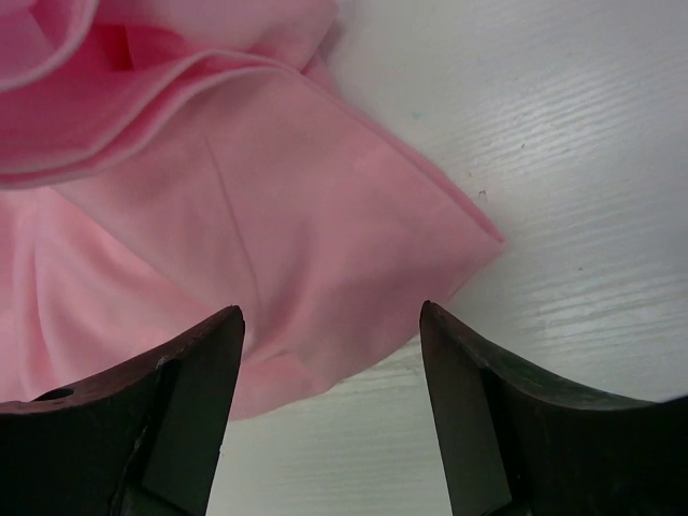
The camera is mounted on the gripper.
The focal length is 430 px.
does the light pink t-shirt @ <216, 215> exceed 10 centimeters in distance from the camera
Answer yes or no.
Yes
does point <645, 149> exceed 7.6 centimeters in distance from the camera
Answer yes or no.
Yes
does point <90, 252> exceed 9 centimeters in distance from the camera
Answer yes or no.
Yes
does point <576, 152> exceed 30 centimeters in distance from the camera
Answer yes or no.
No
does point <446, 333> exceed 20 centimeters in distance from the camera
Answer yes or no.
No
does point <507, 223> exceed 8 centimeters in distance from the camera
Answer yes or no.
Yes
